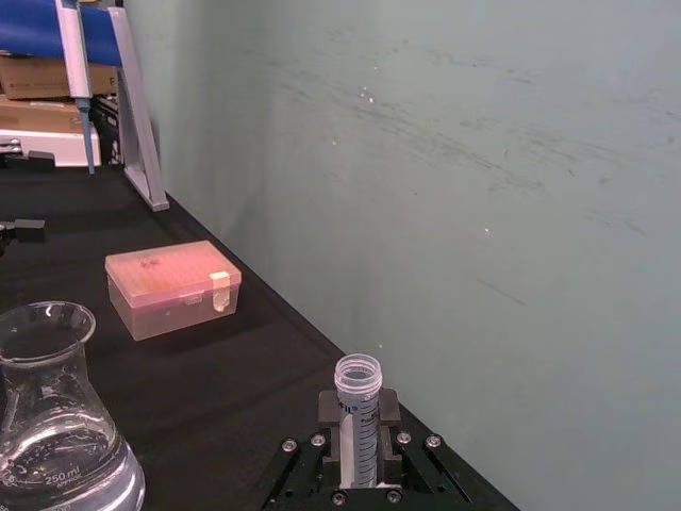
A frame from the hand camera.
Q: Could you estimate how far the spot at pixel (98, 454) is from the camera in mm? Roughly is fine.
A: 234 millimeters
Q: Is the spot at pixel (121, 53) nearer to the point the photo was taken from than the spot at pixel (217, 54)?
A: yes
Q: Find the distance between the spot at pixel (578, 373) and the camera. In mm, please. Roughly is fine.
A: 620 millimeters
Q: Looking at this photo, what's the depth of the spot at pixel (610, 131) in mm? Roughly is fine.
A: 530 millimeters
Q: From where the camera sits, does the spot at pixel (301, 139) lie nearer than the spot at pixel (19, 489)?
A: no
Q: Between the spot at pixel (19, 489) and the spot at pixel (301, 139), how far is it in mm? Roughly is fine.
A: 852 millimeters
